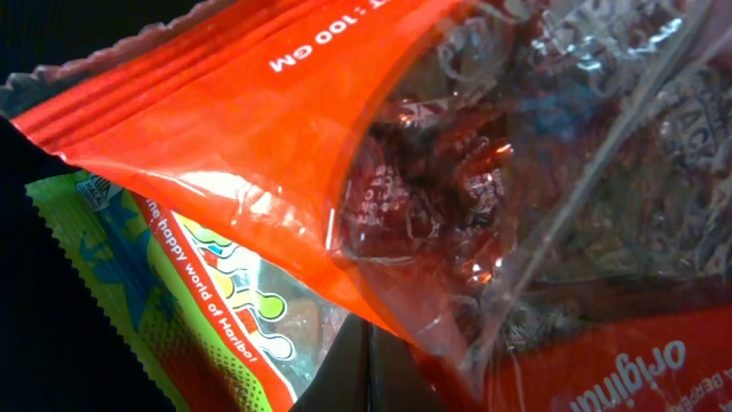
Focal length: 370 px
Find a red packet and give the pixel.
Answer:
x=286, y=149
Let me check the distance from the spot at pixel x=603, y=214 to the spot at pixel x=159, y=189. In cm, please. No need to be exact.
Answer:
Somewhere around 12 centimetres.
Need depth of the spot at pixel x=466, y=245 from the camera. In cm, please. No need to be exact.
Answer:
10 centimetres from the camera.
Give the pixel coordinates of an orange packet.
Answer:
x=229, y=149
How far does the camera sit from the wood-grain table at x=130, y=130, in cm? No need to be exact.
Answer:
I can't tell, because I don't see any wood-grain table.
